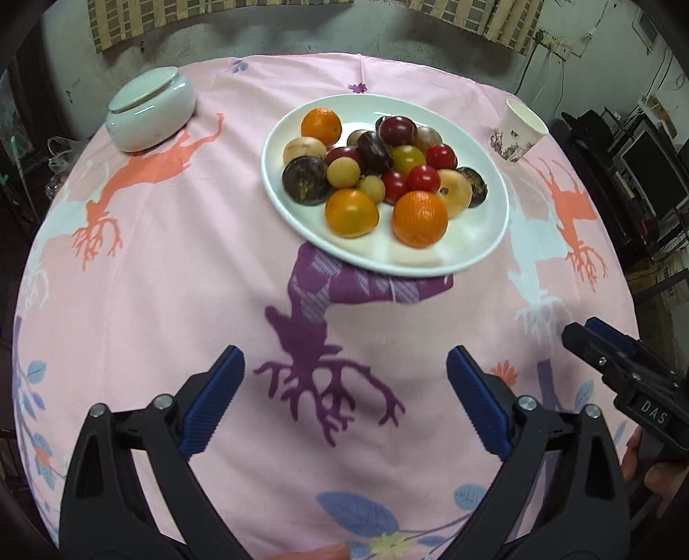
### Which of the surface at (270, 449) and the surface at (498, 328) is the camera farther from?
The surface at (498, 328), by depth.

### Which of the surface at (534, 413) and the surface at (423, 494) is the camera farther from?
The surface at (423, 494), by depth.

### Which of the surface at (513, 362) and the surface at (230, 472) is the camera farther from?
The surface at (513, 362), by depth.

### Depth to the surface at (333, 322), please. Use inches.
Looks like 8 in.

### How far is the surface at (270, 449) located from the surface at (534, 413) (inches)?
Roughly 7 in.

